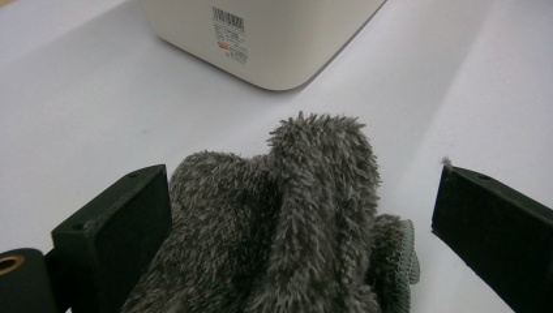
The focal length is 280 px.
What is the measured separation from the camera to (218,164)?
13.4 centimetres

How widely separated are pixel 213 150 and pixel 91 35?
0.191 m

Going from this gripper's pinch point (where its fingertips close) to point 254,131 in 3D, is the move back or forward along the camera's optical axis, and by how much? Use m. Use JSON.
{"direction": "forward", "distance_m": 0.092}

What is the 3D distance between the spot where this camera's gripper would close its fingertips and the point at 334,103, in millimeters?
124

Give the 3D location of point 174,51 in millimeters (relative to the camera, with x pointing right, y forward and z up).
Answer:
(-94, 257, 96)

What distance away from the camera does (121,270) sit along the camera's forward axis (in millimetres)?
67

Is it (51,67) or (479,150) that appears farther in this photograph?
(51,67)

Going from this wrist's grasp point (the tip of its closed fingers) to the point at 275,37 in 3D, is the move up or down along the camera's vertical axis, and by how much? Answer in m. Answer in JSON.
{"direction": "up", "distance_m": 0.080}

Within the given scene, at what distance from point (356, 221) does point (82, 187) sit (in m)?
0.176

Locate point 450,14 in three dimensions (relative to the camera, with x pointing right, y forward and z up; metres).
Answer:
(0.181, 0.292, 0.148)

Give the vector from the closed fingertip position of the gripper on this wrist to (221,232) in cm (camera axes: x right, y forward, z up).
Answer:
(-3.3, 0.5, -2.4)

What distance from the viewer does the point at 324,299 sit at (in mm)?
71

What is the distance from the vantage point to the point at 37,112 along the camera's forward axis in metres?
0.216

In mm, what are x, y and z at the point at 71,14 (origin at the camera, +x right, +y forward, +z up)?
(-214, 291, 147)

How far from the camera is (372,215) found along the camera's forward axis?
89mm

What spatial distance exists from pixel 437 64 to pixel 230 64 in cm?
18.1

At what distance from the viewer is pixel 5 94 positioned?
228mm

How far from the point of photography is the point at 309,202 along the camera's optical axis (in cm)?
8.1

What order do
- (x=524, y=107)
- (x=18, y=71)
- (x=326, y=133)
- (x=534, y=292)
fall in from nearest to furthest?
1. (x=534, y=292)
2. (x=326, y=133)
3. (x=524, y=107)
4. (x=18, y=71)

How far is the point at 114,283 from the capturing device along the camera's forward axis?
0.211ft

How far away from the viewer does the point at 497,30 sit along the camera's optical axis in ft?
0.909

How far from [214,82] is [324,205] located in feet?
0.597

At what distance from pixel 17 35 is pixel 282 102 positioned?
0.269 meters

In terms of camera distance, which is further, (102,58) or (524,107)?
(102,58)

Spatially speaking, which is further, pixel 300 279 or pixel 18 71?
pixel 18 71

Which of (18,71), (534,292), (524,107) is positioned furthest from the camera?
(18,71)
